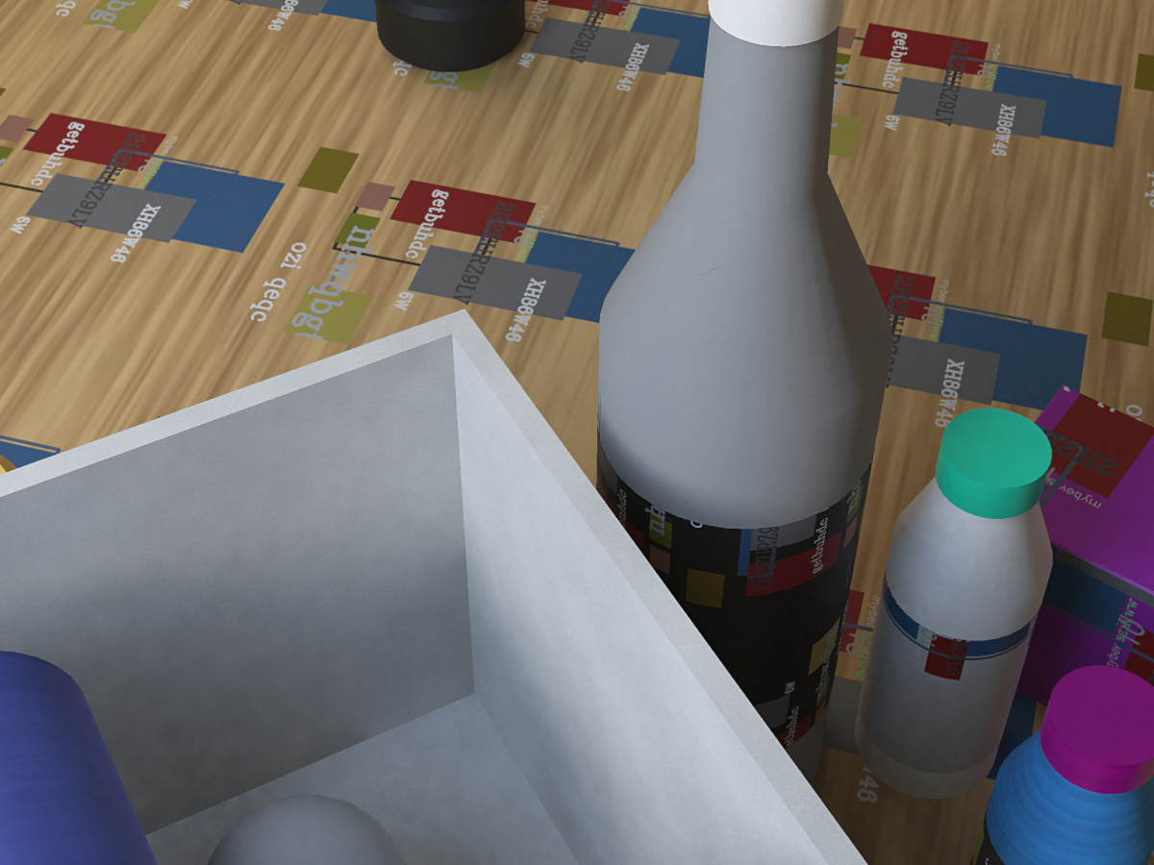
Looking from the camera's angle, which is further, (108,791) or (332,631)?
(332,631)

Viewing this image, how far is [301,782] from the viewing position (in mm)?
605

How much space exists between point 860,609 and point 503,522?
18.2 centimetres

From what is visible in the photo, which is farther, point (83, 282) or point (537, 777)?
point (83, 282)

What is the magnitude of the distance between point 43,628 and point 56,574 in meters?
0.020

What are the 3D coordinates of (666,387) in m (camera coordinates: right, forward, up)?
(0.022, 0.463, 0.011)

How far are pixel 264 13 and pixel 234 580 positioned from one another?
0.450m

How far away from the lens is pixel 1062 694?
0.472m

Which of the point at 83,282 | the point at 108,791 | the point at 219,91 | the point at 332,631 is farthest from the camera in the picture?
the point at 219,91

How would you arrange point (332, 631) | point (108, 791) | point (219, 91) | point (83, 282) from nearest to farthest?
point (108, 791), point (332, 631), point (83, 282), point (219, 91)

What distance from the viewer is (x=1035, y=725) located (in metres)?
0.625

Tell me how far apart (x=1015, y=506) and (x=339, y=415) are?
0.186 m

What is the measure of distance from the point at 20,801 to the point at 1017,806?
25.0cm

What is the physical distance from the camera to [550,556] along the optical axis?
49.8 cm

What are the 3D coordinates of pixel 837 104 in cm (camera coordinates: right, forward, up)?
(11.9, 85.7, 15.0)

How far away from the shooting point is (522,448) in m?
0.487

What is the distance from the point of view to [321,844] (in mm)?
487

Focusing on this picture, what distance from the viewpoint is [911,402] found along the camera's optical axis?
0.728 m

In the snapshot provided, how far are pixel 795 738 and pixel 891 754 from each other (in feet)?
0.141

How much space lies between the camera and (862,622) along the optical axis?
654 mm

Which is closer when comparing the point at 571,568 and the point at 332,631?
the point at 571,568

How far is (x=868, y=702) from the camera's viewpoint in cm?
59.6

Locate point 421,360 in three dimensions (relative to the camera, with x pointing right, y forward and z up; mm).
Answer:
(-42, 509, 19)
